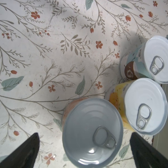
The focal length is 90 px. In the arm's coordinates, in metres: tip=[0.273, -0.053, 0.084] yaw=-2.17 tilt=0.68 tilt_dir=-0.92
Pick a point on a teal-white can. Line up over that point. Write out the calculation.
Teal-white can: at (161, 60)
Going straight down, the gripper lands at: (81, 134)
Error right in the picture ≈ 0.132 m
Error up in the picture ≈ 0.095 m
Picture right, in the arm's axes = (cos(yaw), sin(yaw)) = (cos(-2.17), sin(-2.17)) = (-0.564, -0.826)
Picture up, in the arm's axes = (-sin(yaw), cos(yaw)) = (0.826, -0.564)
Move = error right * picture right + error up * picture up = 0.132 * (-0.564, -0.826) + 0.095 * (0.826, -0.564) = (0.004, -0.163) m
New position = tip + move = (0.273, -0.053) + (0.004, -0.163) = (0.277, -0.216) m
Distance to move = sqrt(0.004^2 + (-0.163)^2) = 0.163 m
Lined up before the move (within 0.02 m)? 0.163 >= 0.02, so no
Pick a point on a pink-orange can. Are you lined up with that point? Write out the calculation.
Pink-orange can: at (92, 116)
Going straight down, the gripper lands at: (81, 134)
Error right in the picture ≈ 0.014 m
Error up in the picture ≈ 0.018 m
Picture right, in the arm's axes = (cos(yaw), sin(yaw)) = (cos(-2.17), sin(-2.17)) = (-0.564, -0.826)
Picture up, in the arm's axes = (-sin(yaw), cos(yaw)) = (0.826, -0.564)
Move = error right * picture right + error up * picture up = 0.014 * (-0.564, -0.826) + 0.018 * (0.826, -0.564) = (0.007, -0.022) m
New position = tip + move = (0.273, -0.053) + (0.007, -0.022) = (0.280, -0.075) m
Distance to move = sqrt(0.007^2 + (-0.022)^2) = 0.023 m
Lined up (within 0.02 m)? 0.023 >= 0.02, so no
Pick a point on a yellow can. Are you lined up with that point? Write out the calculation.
Yellow can: at (145, 106)
Going straight down, the gripper lands at: (81, 134)
Error right in the picture ≈ 0.093 m
Error up in the picture ≈ 0.027 m
Picture right, in the arm's axes = (cos(yaw), sin(yaw)) = (cos(-2.17), sin(-2.17)) = (-0.564, -0.826)
Picture up, in the arm's axes = (-sin(yaw), cos(yaw)) = (0.826, -0.564)
Move = error right * picture right + error up * picture up = 0.093 * (-0.564, -0.826) + 0.027 * (0.826, -0.564) = (-0.030, -0.092) m
New position = tip + move = (0.273, -0.053) + (-0.030, -0.092) = (0.243, -0.145) m
Distance to move = sqrt((-0.030)^2 + (-0.092)^2) = 0.097 m
Lined up (within 0.02 m)? 0.097 >= 0.02, so no
